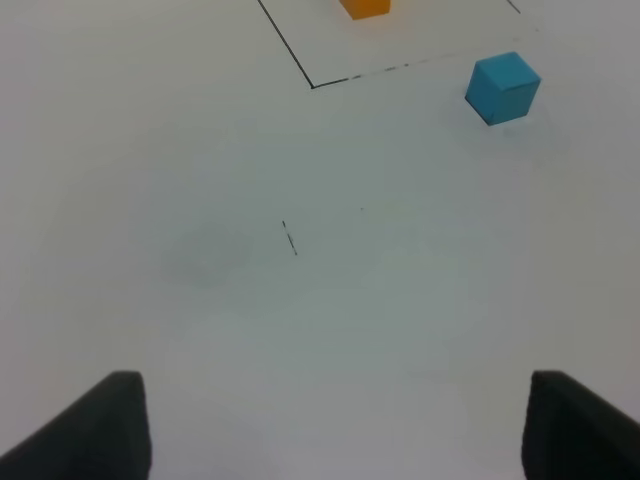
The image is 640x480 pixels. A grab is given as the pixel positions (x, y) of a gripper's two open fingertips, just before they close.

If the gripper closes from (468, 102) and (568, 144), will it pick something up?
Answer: No

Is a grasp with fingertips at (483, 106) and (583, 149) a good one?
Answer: No

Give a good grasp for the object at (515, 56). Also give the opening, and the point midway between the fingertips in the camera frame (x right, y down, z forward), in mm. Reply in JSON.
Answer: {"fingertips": [[452, 79], [546, 118]], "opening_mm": 88, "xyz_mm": [148, -125, 524]}

